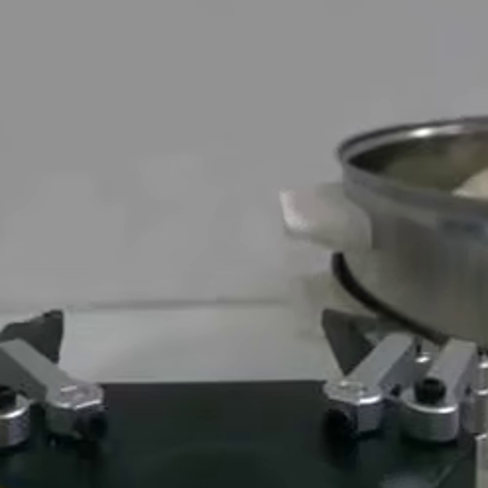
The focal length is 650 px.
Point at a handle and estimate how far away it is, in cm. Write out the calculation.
Pixel: (323, 219)
Opposite edges: (284, 217), (366, 217)
Apparent size = 366 - 284 = 82 px
True size ≈ 4.5 cm
Distance = focal length * true size / apparent size = 650 * 4.5 / 82 = 35.7 cm
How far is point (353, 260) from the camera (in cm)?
38.1
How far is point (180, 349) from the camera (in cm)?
63.0
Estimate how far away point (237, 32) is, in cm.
66.9
